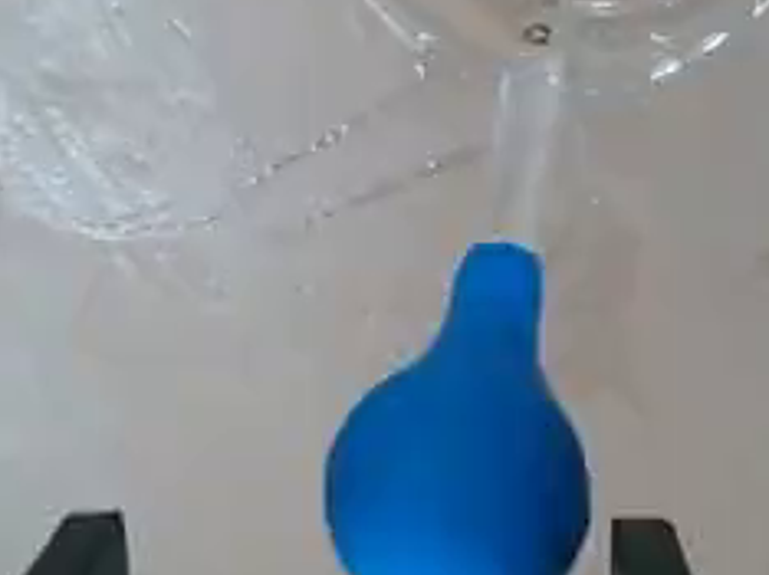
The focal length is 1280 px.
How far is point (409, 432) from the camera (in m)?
0.154
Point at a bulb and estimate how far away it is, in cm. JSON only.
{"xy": [458, 481], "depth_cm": 14.9}
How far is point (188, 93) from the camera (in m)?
0.369
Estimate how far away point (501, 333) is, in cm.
17.3
